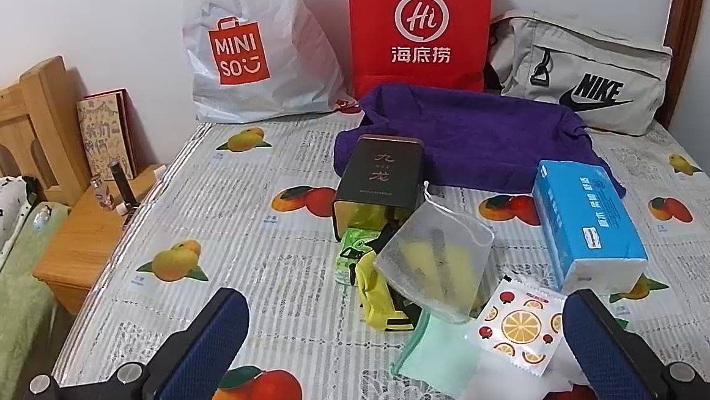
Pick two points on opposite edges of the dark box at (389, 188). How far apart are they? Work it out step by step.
Real size ≈ 8.2 cm
Endpoints: (338, 186), (421, 190)
Size in pixels = √((421 − 338)² + (190 − 186)²) = 83 px
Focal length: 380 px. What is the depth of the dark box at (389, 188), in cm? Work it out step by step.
Depth = focal length × real size / size in pixels = 380 × 8.2 / 83 = 37.5 cm
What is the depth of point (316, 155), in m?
0.512
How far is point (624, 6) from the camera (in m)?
0.654
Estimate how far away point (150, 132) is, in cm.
74.6
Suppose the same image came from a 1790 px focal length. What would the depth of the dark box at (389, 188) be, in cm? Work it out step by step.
Depth = focal length × real size / size in pixels = 1790 × 8.2 / 83 = 176.8 cm
